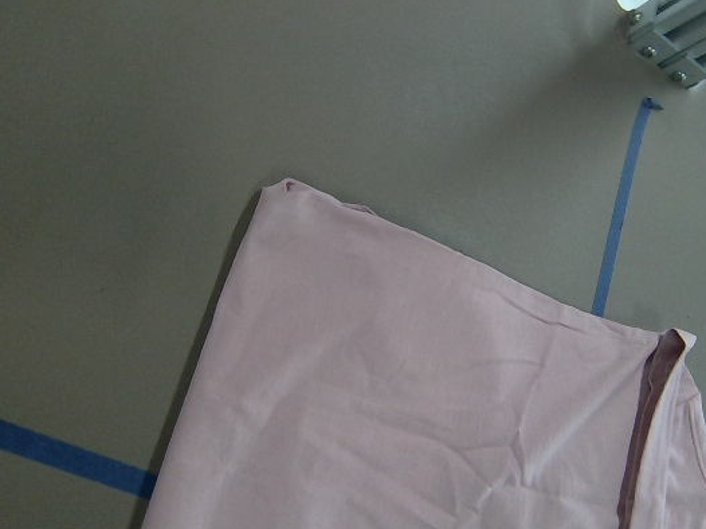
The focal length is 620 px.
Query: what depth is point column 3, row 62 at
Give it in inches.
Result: about 10.6 inches
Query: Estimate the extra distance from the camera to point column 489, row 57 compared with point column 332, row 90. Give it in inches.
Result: about 2.0 inches
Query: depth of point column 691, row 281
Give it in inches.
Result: about 16.9 inches
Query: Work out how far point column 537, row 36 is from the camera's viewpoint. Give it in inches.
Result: about 16.1 inches
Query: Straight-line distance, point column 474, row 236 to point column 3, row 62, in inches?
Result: about 9.7 inches
